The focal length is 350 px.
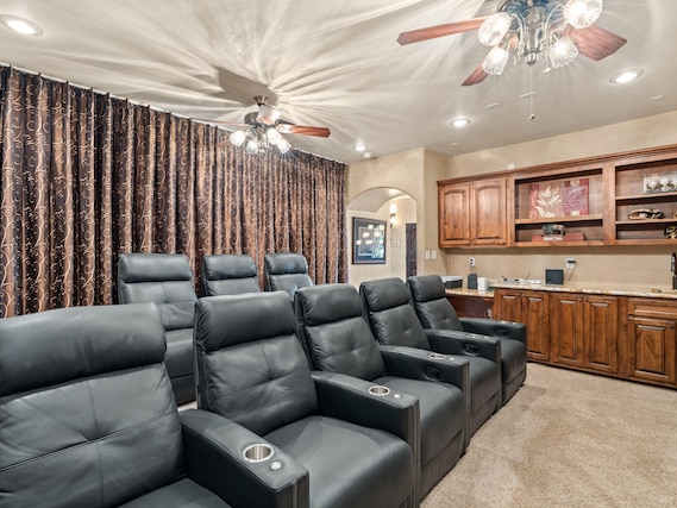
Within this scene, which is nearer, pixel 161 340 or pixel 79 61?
pixel 161 340

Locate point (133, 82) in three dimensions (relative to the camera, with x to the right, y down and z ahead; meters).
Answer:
(-1.83, -1.53, 3.13)

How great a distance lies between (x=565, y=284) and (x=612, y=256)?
577 millimetres

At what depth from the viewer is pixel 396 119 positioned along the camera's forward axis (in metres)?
3.95

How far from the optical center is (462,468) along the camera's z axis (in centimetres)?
215

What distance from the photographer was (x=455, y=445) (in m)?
2.12

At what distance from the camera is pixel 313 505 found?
1.15 m

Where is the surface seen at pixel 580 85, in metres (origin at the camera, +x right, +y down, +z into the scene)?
(2.15, -1.50, 3.18)

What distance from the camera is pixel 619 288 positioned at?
410cm

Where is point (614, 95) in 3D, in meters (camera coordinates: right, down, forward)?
(2.61, -1.50, 3.40)

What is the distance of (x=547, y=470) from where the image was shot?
7.01 ft

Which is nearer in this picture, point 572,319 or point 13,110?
point 13,110

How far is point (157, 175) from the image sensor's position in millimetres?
3794

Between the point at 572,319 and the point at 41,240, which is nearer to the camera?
the point at 41,240

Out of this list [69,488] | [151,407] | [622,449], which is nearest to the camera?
[69,488]

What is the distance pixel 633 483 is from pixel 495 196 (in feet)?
11.5

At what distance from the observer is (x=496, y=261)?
5.11m

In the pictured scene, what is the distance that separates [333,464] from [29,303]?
308cm

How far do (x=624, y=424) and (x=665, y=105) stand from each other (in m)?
3.14

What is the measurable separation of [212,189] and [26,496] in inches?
142

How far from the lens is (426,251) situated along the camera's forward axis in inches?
200

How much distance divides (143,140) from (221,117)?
87 centimetres

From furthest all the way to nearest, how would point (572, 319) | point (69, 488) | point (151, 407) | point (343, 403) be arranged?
1. point (572, 319)
2. point (343, 403)
3. point (151, 407)
4. point (69, 488)
